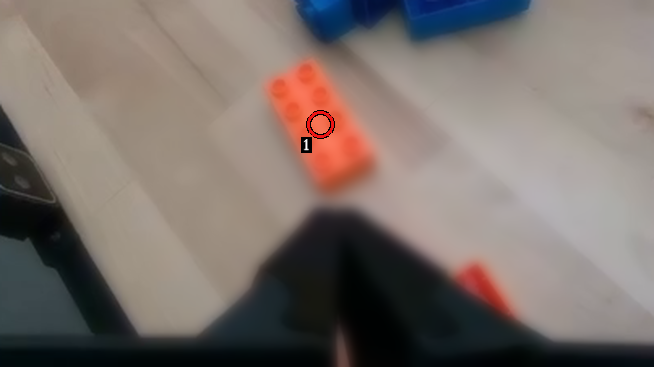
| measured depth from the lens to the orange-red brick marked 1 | 26.5 cm |
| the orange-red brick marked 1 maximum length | 6.5 cm |
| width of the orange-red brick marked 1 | 3.1 cm |
